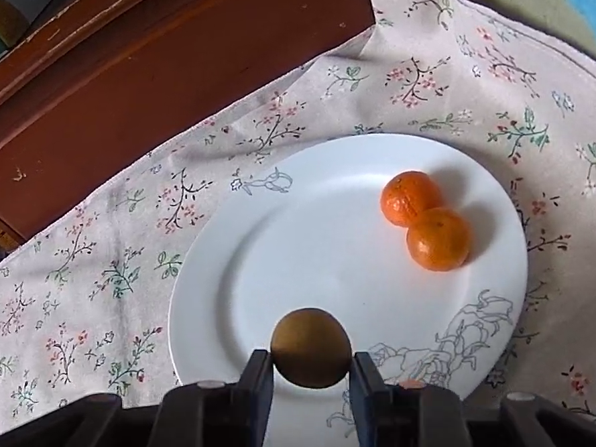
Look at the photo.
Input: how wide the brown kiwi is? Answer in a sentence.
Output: I'd put it at 2.4 cm.
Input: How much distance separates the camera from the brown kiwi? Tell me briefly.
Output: Approximately 14.3 cm.
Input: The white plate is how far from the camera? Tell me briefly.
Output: Depth: 30.5 cm.
